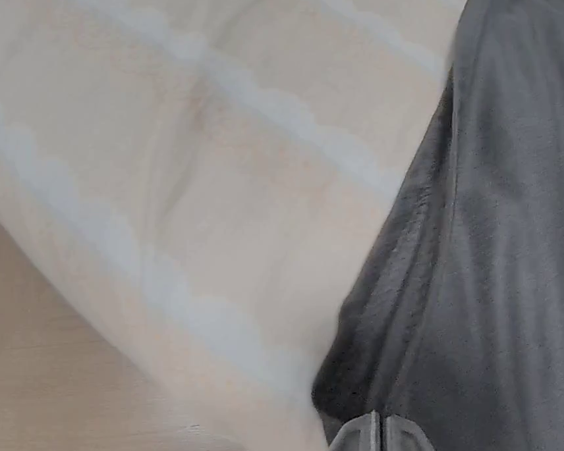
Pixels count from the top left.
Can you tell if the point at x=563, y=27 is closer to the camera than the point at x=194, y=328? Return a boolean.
False
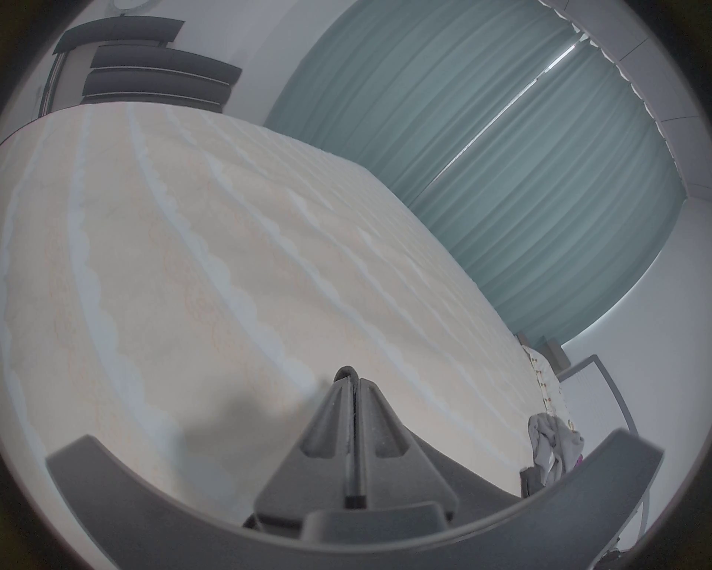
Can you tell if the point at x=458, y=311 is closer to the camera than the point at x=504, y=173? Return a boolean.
True
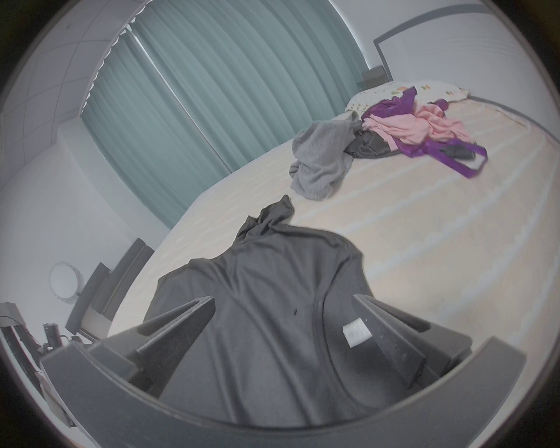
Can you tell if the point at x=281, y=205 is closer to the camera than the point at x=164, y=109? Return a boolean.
True
